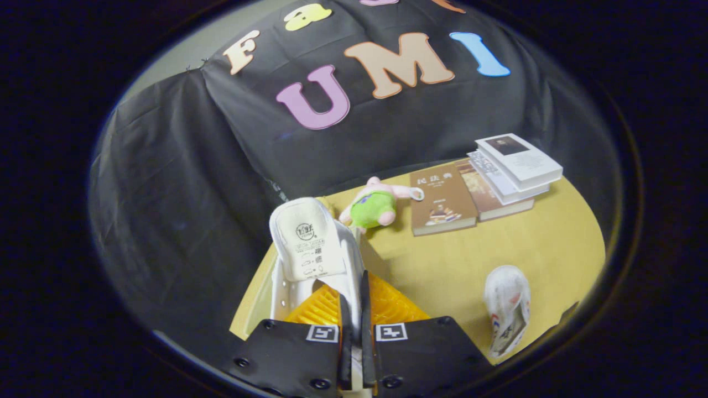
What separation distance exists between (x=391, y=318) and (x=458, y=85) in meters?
0.828

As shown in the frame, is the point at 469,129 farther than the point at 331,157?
No

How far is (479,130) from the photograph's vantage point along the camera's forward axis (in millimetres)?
585

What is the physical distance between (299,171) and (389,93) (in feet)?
2.055

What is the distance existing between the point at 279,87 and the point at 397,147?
646mm

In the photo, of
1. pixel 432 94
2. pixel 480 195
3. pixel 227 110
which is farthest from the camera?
pixel 227 110

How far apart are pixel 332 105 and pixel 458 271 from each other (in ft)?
2.616

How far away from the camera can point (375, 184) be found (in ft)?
1.650

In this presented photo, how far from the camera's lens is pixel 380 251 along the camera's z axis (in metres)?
0.440

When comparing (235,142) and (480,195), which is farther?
(235,142)

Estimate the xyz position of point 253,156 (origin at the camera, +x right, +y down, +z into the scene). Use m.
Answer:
(-0.594, -0.325, 0.871)

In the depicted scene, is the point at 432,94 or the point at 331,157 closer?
the point at 432,94

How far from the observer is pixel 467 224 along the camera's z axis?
37.8cm

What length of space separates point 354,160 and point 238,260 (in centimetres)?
78.2

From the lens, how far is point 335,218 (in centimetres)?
66.0

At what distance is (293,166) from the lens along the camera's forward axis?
899 mm

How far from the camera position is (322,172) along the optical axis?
903 mm

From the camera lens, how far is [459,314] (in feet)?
0.769

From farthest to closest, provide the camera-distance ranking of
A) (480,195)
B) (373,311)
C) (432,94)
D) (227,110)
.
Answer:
(227,110) → (432,94) → (480,195) → (373,311)

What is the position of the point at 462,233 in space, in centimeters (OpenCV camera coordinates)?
(25.0, 7.5, 38.0)

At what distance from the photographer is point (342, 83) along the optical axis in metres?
0.575

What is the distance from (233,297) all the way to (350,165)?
0.926 m

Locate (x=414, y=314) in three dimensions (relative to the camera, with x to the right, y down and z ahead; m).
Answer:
(0.031, 0.068, 0.079)
